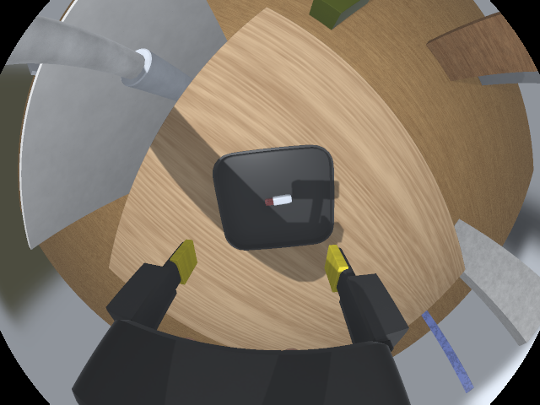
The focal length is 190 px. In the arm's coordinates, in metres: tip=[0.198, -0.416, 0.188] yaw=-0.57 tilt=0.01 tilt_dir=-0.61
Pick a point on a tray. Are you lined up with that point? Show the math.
Tray: at (269, 180)
Going straight down, the gripper lands at: (267, 186)
Gap right in the picture ≈ 0.003 m
Gap up in the picture ≈ 0.010 m
Picture right, in the arm's axes = (cos(yaw), sin(yaw)) = (cos(-0.57), sin(-0.57)) = (0.842, -0.540)
Picture up, in the arm's axes = (-sin(yaw), cos(yaw)) = (0.540, 0.842)
Move = gap right × picture right + gap up × picture up = 0.003 × (0.842, -0.540) + 0.010 × (0.540, 0.842) = (0.008, 0.007) m
New position = tip + move = (0.198, -0.416) + (0.008, 0.007) = (0.206, -0.409) m
Distance to move = √(0.008² + 0.007²) = 0.011 m
Lined up (within 0.02 m)? 0.011 < 0.02, so yes
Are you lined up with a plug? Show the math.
Plug: at (278, 200)
Going straight down, the gripper lands at: (267, 186)
Gap right in the picture ≈ 0.021 m
Gap up in the picture ≈ -0.021 m
Picture right, in the arm's axes = (cos(yaw), sin(yaw)) = (cos(-0.57), sin(-0.57)) = (0.842, -0.540)
Picture up, in the arm's axes = (-sin(yaw), cos(yaw)) = (0.540, 0.842)
Move = gap right × picture right + gap up × picture up = 0.021 × (0.842, -0.540) + (-0.021) × (0.540, 0.842) = (0.006, -0.029) m
New position = tip + move = (0.198, -0.416) + (0.006, -0.029) = (0.204, -0.445) m
Distance to move = √(0.006² + (-0.029)²) = 0.030 m
Lined up (within 0.02 m)? 0.030 ≥ 0.02, so no
